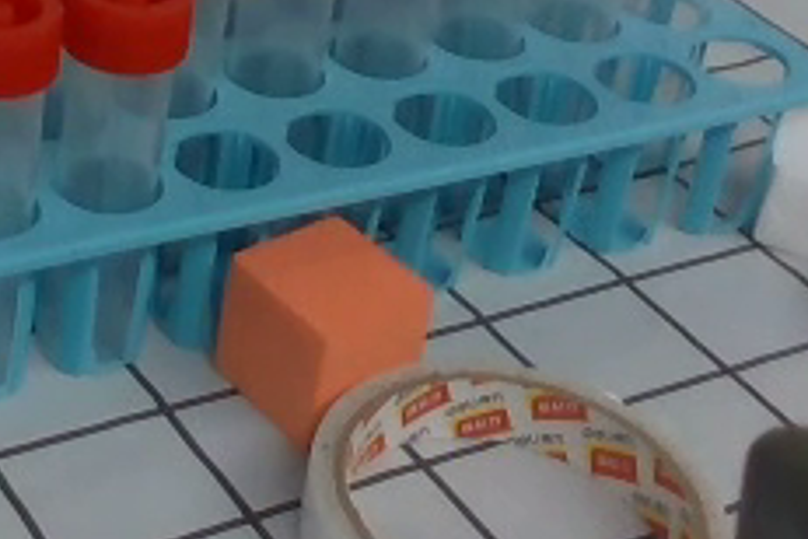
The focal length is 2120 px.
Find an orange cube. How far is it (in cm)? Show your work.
Pixel: (320, 306)
Endpoints: (242, 392), (383, 251)
Size in pixels = sqrt((383 - 242)**2 + (392 - 251)**2) = 199 px
True size ~ 4.8 cm
Depth = focal length * true size / size in pixels = 2120 * 4.8 / 199 = 51.1 cm
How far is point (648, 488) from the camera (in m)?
0.49
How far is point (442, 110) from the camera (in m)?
0.56
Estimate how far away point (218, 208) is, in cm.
49.7
